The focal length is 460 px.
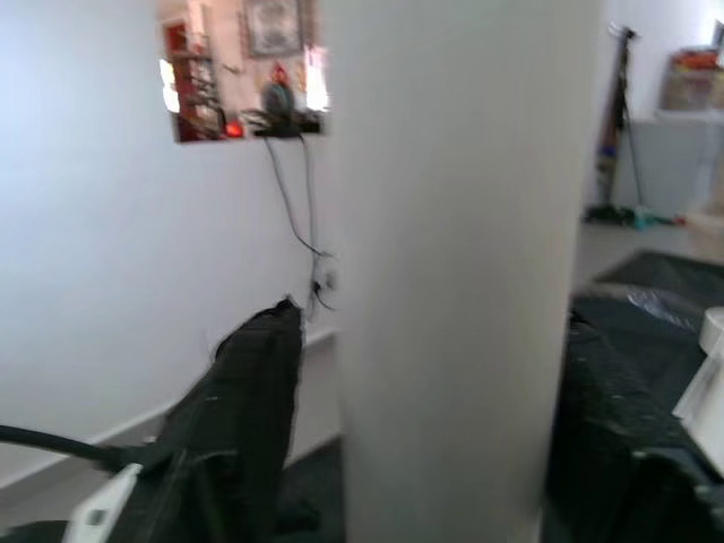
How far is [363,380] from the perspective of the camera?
0.069 metres

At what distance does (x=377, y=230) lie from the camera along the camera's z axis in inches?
2.44

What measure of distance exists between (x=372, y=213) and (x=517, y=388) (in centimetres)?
3.2

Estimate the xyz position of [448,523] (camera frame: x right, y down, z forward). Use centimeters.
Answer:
(1.3, 4.0, 7.0)

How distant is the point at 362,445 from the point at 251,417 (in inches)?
0.72

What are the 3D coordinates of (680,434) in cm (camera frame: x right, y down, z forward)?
(4.2, 2.3, 6.1)

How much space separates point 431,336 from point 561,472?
0.032 metres

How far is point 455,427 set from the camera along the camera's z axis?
0.065 meters

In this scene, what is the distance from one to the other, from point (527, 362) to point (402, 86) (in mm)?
40

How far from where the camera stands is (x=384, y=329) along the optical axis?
2.55 inches

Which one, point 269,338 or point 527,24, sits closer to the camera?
point 527,24

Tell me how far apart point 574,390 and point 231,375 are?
53mm

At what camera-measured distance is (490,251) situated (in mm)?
59

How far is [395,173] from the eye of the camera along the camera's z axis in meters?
0.059

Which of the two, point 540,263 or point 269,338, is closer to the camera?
point 540,263

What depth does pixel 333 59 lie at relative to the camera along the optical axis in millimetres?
60

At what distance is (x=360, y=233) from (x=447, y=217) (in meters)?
0.012

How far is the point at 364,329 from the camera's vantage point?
67 mm

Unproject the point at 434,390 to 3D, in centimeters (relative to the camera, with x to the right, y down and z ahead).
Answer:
(1.0, 1.8, 6.4)

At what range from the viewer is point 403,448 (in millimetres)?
68
